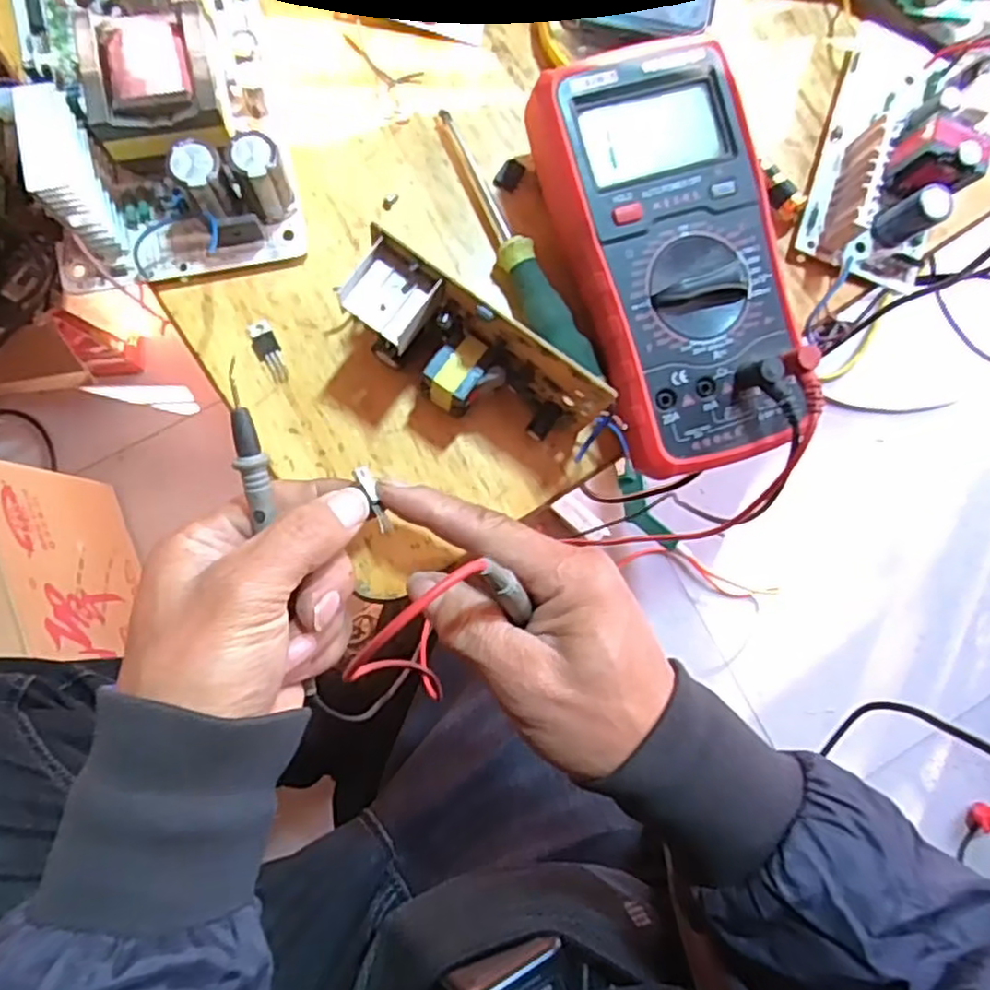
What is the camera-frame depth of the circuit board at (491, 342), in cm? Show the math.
Edge pixels: (356, 268), (586, 425)
True size parallel to the image plane ≈ 12.1 cm
Size in the image = √((586 − 356)² + (425 − 268)²) = 278 px
Focal length ≈ 710 px
Depth = focal length × true size / size in the image = 710 × 12.1 / 278 = 30.9 cm
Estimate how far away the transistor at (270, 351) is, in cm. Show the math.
Edge pixels: (254, 322), (282, 383)
True size parallel to the image plane ≈ 3.1 cm
Size in the image = √((282 − 254)² + (383 − 322)²) = 67 px
Depth = focal length × true size / size in the image = 710 × 3.1 / 67 = 32.9 cm
